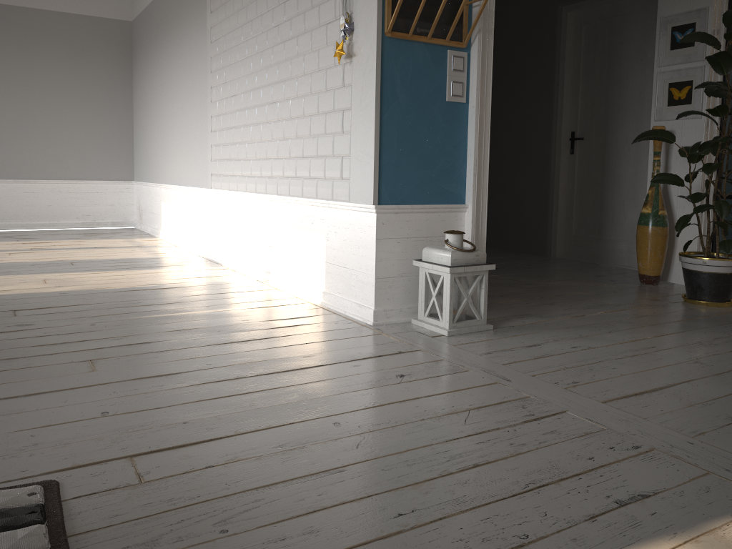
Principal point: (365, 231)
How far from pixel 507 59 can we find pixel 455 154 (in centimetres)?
344

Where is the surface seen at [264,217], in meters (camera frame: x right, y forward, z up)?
(-0.70, 4.36, 0.09)

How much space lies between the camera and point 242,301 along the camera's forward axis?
144 inches

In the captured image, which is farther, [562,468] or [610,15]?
[610,15]

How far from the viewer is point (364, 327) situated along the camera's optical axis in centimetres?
309

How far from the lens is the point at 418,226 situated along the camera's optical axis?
3.23 metres

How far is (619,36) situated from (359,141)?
10.9ft

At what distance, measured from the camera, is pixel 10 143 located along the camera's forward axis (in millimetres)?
7477

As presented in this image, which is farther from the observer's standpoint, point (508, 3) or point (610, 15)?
point (508, 3)

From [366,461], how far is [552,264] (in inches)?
164

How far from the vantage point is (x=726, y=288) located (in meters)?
3.74

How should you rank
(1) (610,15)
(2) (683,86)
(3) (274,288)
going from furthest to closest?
(1) (610,15) → (2) (683,86) → (3) (274,288)

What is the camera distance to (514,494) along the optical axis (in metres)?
1.49

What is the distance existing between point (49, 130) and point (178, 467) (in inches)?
283

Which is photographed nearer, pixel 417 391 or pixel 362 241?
pixel 417 391

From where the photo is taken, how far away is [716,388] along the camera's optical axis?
7.49 feet

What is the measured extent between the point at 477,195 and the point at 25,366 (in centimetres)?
224

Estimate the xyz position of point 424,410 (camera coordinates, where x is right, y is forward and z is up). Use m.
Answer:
(0.19, 2.01, -0.57)

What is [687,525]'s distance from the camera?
1370mm

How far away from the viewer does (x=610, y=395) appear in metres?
2.18

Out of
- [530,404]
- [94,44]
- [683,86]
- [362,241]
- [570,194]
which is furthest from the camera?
[94,44]

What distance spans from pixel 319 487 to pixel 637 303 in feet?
9.54

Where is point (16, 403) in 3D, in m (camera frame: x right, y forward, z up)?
(-1.11, 2.01, -0.55)
